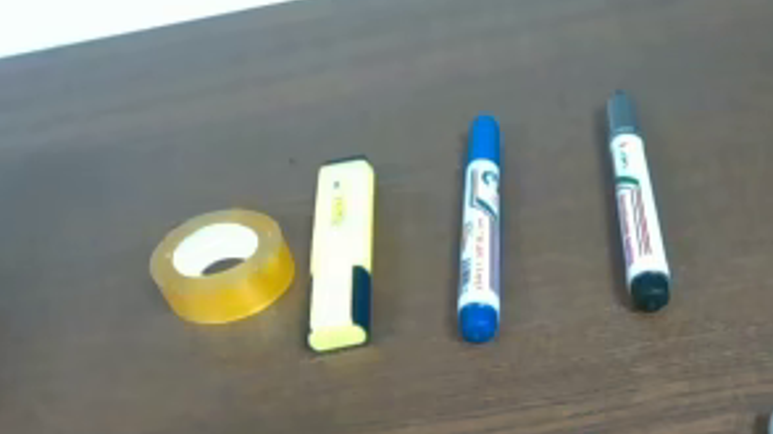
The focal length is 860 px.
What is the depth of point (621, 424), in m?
0.28
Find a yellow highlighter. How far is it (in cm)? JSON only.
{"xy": [343, 238], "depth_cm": 35.9}
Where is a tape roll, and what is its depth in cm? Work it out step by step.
Position in the image: (214, 293)
Edges: (164, 295), (282, 236)
Span in pixels = √((282 - 164)² + (295 - 236)²) = 132 px
Actual span ≈ 5.3 cm
Depth = focal length × actual span / span in pixels = 860 × 5.3 / 132 = 34.5 cm
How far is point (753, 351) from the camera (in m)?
0.30
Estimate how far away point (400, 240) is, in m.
0.37
